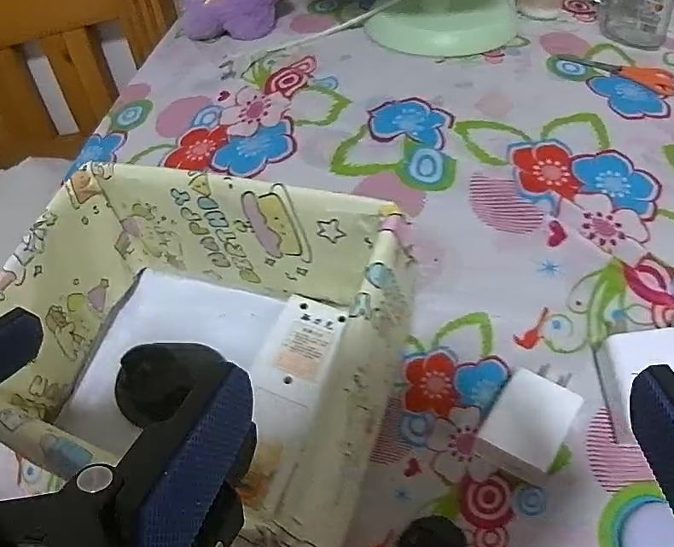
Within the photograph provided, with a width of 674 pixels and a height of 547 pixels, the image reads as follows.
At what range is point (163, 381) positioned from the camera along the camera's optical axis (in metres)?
0.281

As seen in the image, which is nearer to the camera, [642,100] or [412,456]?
[412,456]

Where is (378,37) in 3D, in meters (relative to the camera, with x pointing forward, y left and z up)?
(0.516, -0.037, 0.249)

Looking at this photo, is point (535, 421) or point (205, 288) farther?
point (205, 288)

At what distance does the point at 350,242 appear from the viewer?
252 mm

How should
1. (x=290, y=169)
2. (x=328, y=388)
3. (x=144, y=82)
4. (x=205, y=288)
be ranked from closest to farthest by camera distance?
(x=328, y=388) → (x=205, y=288) → (x=290, y=169) → (x=144, y=82)

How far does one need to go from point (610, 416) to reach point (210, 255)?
0.239 metres

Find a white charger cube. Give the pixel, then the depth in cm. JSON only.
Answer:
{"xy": [524, 429], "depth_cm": 23.1}

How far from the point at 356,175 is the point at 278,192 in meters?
0.152

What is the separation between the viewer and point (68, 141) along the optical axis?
81.6cm

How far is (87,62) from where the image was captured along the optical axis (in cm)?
68.7

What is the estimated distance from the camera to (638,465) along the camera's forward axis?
0.748ft

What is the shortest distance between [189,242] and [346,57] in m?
0.304

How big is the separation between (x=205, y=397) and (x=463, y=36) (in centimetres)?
48.2

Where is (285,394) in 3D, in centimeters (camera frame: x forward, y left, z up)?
(25.6, 2.7, -6.0)

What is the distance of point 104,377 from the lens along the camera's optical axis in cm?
30.1

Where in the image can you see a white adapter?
(630, 370)

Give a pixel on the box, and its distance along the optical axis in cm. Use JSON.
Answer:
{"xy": [239, 232], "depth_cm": 27.6}

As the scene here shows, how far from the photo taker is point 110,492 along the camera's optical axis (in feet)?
0.250

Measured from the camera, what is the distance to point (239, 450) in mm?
122
